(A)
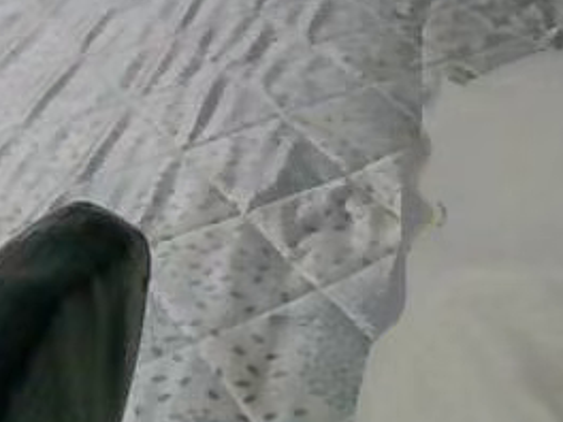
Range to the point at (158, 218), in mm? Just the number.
666
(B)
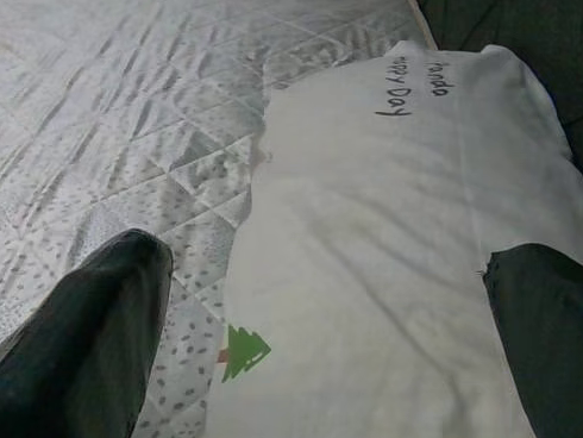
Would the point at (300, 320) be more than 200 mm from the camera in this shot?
Yes
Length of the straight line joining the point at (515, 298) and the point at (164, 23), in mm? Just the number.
1089
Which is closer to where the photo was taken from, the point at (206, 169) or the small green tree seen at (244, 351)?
small green tree seen at (244, 351)
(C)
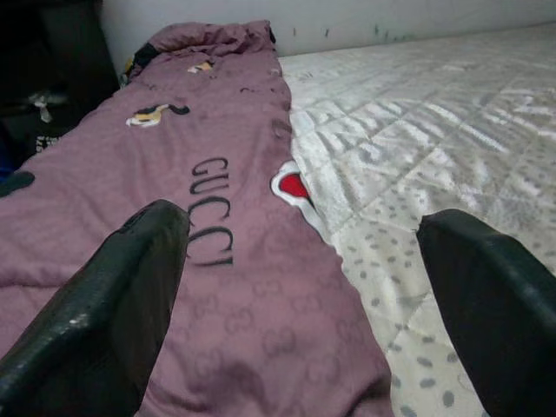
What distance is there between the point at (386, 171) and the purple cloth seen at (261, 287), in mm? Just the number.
262
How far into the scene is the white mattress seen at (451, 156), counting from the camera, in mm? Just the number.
446
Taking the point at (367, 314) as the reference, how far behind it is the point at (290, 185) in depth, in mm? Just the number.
106
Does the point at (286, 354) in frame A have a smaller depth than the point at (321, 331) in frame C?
No
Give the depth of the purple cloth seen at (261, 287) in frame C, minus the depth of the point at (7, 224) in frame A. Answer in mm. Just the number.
-439
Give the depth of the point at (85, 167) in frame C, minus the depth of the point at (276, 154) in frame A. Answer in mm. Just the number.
-253
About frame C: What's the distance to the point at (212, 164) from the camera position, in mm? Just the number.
410
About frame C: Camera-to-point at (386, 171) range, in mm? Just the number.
429
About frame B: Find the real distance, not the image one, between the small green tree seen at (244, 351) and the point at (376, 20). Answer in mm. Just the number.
896
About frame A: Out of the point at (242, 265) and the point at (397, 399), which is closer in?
point at (397, 399)
